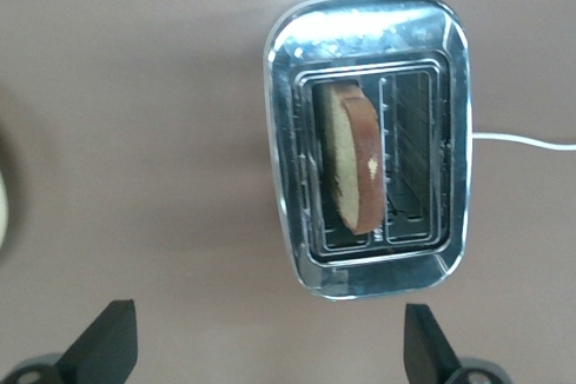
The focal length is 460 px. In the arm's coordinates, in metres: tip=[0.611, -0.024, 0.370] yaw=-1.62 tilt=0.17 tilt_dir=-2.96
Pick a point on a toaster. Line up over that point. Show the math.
Toaster: at (368, 18)
Spot straight below the gripper: (279, 154)
Offset right in the picture ≈ 0.064 m
Offset up in the picture ≈ 0.100 m
Picture right, in the arm's axes = (cos(yaw), sin(yaw)) = (cos(-1.62), sin(-1.62)) = (-0.049, -0.999)
Picture up, in the arm's axes = (-sin(yaw), cos(yaw)) = (0.999, -0.049)
Move = offset right × picture right + offset up × picture up = 0.064 × (-0.049, -0.999) + 0.100 × (0.999, -0.049) = (0.097, -0.069) m
New position = tip + move = (0.611, -0.024) + (0.097, -0.069) = (0.708, -0.093) m
Length of the move = √(0.097² + (-0.069)²) = 0.119 m
Lined up already (within 0.02 m)? 0.119 ≥ 0.02, so no
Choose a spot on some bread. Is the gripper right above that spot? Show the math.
Bread: at (356, 172)
Spot straight below the gripper: (279, 154)
Offset right in the picture ≈ 0.052 m
Offset up in the picture ≈ 0.003 m
Picture right, in the arm's axes = (cos(yaw), sin(yaw)) = (cos(-1.62), sin(-1.62)) = (-0.049, -0.999)
Picture up, in the arm's axes = (-sin(yaw), cos(yaw)) = (0.999, -0.049)
Move = offset right × picture right + offset up × picture up = 0.052 × (-0.049, -0.999) + 0.003 × (0.999, -0.049) = (0.000, -0.052) m
New position = tip + move = (0.611, -0.024) + (0.000, -0.052) = (0.611, -0.076) m
Length of the move = √(0.000² + (-0.052)²) = 0.052 m
Lined up (within 0.02 m)? 0.052 ≥ 0.02, so no
